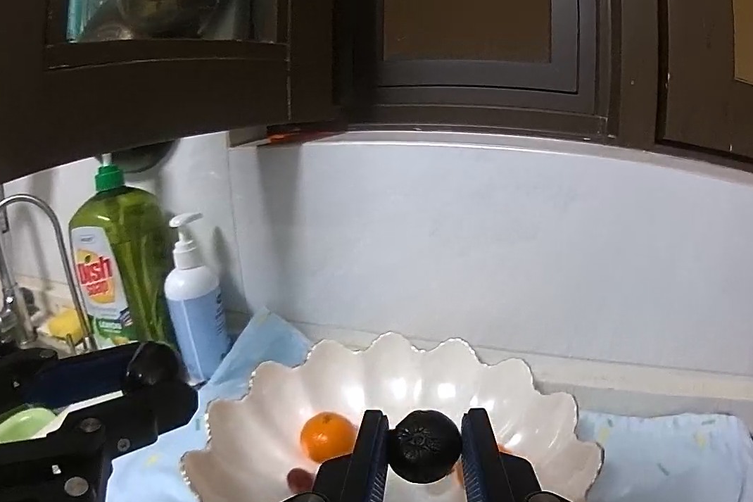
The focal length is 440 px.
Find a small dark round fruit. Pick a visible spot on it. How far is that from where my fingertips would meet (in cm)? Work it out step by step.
Where the fingertips would meet: at (428, 424), depth ≈ 12.9 cm
Small dark round fruit: at (424, 447), depth ≈ 11.4 cm
Forward = object depth − fingertip depth = 11.4 − 12.9 = -1.5 cm
Right of the fingertips ≈ -0.1 cm
Down from the fingertips ≈ 0.3 cm
Straight-line distance = √(forward² + right² + down²) = √((-1.5)² + (-0.1)² + 0.3²) = 1.5 cm
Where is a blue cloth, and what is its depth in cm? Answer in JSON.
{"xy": [690, 469], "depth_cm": 30.3}
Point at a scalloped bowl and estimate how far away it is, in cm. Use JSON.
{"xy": [236, 476], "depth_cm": 28.1}
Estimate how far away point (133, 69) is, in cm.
20.1
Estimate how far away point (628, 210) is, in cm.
32.4
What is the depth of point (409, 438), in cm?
11.6
